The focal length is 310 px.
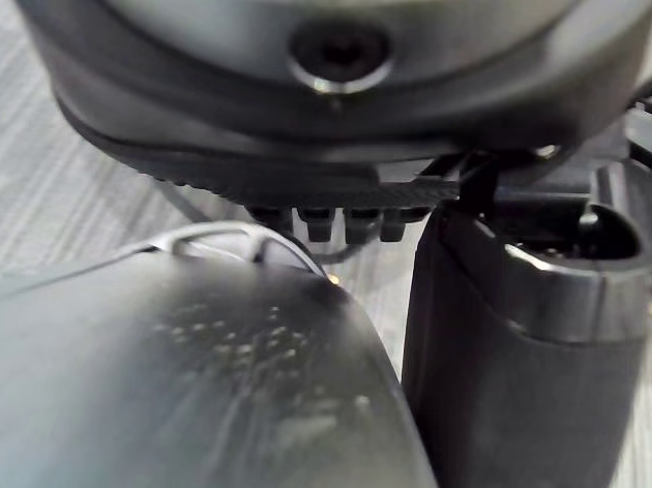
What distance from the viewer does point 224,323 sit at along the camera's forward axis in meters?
0.090

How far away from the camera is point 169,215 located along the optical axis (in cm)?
60.3

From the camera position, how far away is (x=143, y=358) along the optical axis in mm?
76

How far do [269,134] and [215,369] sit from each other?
54 millimetres

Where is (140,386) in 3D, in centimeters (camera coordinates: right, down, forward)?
(-4.1, 3.2, 6.8)

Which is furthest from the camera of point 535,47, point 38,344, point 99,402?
point 38,344

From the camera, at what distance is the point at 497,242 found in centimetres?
5.1

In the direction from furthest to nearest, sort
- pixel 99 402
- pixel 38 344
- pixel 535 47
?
pixel 38 344 > pixel 99 402 > pixel 535 47

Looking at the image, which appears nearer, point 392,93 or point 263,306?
point 392,93

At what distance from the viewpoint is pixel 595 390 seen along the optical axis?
0.147 ft

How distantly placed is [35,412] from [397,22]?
0.096 metres

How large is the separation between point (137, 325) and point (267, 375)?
0.142 ft

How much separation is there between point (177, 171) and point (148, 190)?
2.046 feet

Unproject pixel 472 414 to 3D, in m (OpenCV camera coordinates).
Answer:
(0.027, 0.032, 0.054)

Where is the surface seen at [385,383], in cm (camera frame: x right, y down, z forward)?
(1.4, 3.4, 7.2)

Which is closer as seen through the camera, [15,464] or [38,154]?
[15,464]

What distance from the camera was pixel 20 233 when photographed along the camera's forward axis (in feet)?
1.756

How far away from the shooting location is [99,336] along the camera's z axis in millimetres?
87

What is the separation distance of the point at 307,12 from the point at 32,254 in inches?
27.37

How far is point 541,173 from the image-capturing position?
0.162 feet

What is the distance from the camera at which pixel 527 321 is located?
0.047 metres

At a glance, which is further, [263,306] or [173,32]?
[263,306]

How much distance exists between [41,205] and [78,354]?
642 mm
